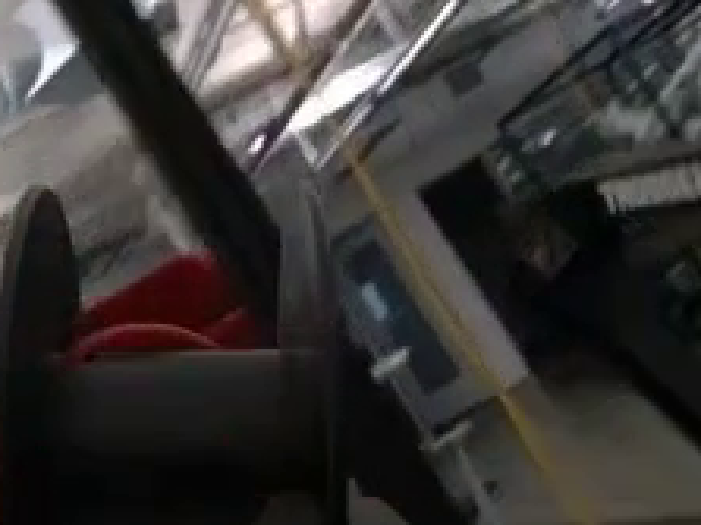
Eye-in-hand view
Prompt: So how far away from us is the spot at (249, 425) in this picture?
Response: Around 4.4 in

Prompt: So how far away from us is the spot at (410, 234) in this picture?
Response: Around 196.4 in

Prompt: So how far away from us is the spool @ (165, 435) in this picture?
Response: Around 4.3 in

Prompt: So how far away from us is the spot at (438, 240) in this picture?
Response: Around 196.9 in

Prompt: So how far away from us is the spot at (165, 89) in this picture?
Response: Around 23.0 in

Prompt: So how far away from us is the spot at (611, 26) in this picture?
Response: Around 208.4 in

